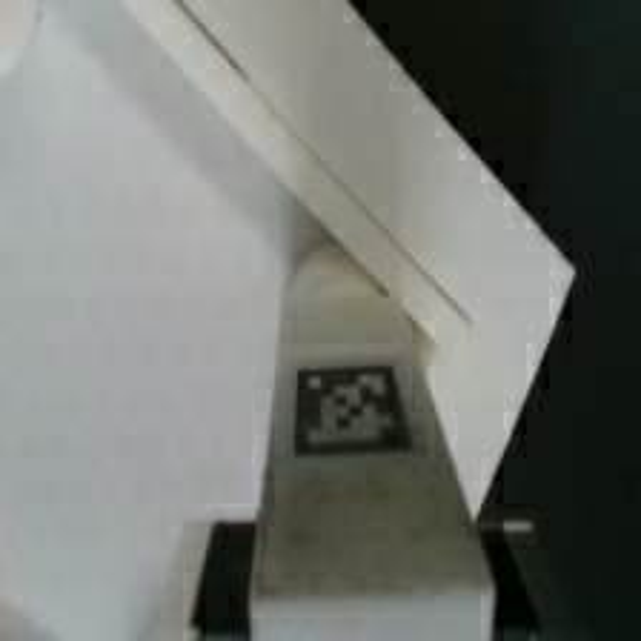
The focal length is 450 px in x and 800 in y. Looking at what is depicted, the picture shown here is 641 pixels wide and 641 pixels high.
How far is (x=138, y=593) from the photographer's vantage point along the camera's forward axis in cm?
15.9

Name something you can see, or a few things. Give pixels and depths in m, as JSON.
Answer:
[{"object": "leg", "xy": [356, 430], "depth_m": 0.073}]

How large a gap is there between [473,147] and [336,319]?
2.69 inches

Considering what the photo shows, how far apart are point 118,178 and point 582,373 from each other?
0.511 ft

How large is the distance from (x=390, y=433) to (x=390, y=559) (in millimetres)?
17

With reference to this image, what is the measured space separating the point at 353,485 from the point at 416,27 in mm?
96

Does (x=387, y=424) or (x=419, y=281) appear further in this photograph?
(x=419, y=281)

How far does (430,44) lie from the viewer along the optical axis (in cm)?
13.5

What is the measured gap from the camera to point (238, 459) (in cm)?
15.3

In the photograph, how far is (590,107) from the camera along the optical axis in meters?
0.141

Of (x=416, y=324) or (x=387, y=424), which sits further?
(x=416, y=324)

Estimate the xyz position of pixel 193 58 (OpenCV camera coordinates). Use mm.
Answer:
(-31, -34, 106)

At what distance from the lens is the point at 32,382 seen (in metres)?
0.145

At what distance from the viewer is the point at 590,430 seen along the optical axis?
6.32 inches

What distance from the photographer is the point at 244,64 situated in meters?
0.108

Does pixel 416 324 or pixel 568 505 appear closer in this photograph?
pixel 416 324

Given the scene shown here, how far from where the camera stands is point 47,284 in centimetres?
14.0

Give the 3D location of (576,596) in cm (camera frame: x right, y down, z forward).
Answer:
(9.5, 6.0, 17.2)
